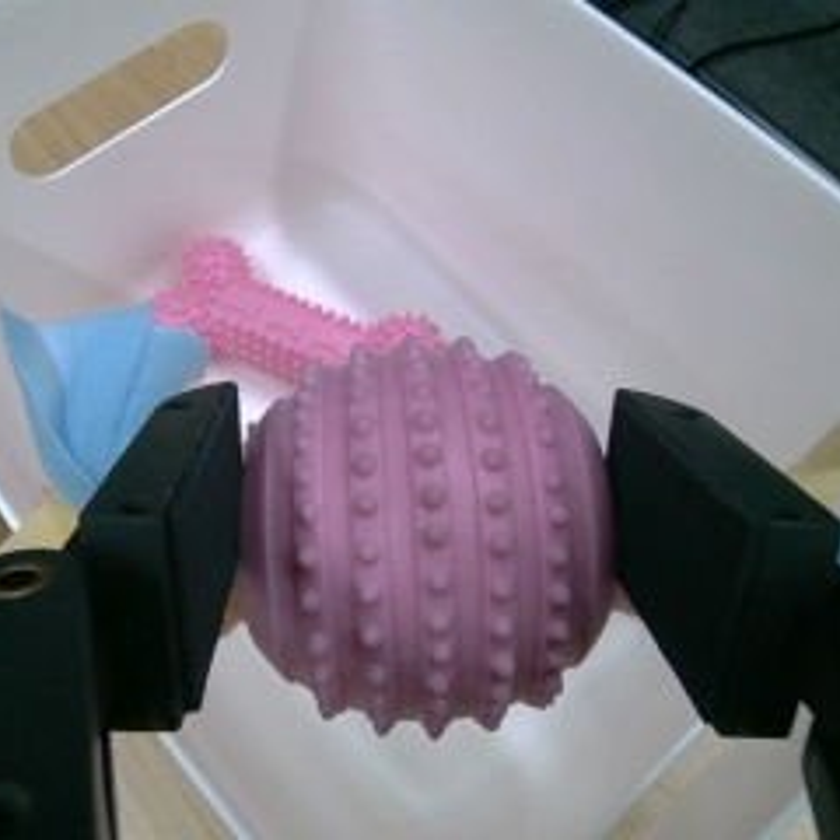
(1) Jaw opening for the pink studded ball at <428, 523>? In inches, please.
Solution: 1.8 inches
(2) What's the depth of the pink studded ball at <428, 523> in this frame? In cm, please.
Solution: 9.0 centimeters
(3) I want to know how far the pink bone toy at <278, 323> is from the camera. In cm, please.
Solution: 29.1 centimeters
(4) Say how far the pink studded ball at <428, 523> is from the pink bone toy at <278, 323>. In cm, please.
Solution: 21.0 centimeters
